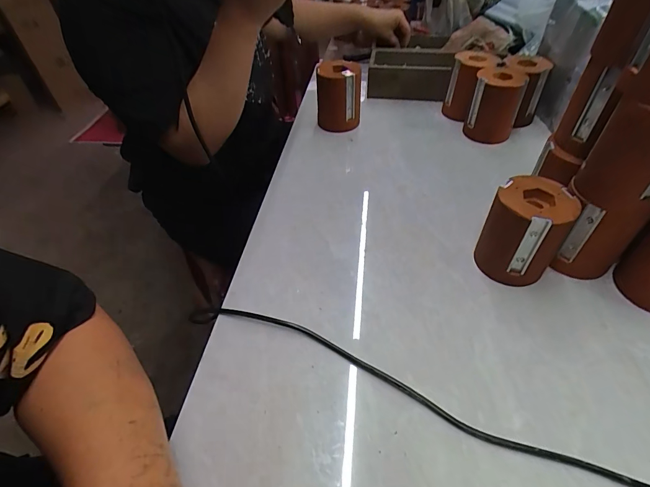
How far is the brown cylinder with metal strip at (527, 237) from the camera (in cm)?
41.1
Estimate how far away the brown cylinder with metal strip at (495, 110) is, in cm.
61.7
